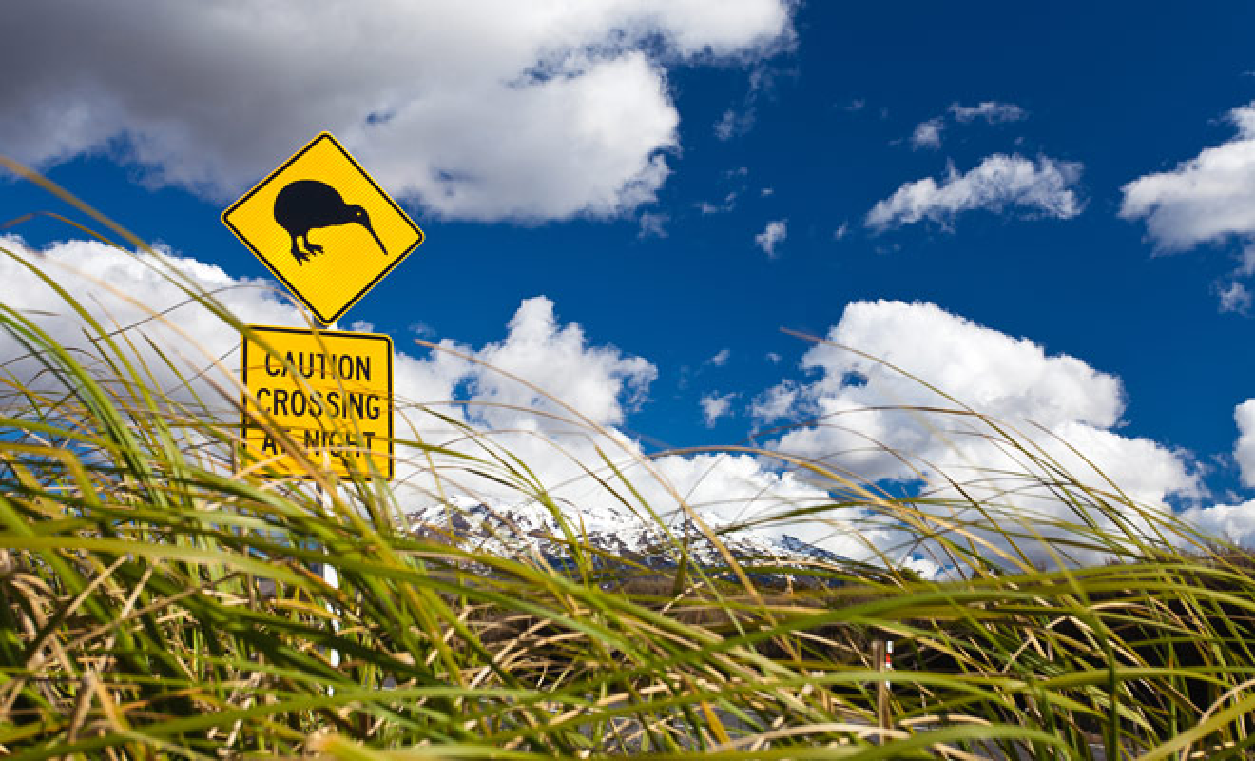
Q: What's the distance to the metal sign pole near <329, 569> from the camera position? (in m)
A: 4.58 metres.
